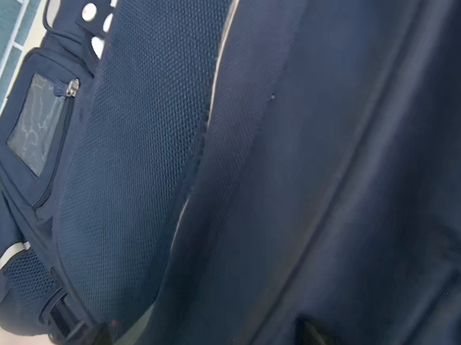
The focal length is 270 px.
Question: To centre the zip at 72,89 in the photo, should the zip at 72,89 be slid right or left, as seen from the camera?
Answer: right

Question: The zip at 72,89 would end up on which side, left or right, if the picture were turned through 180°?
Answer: right

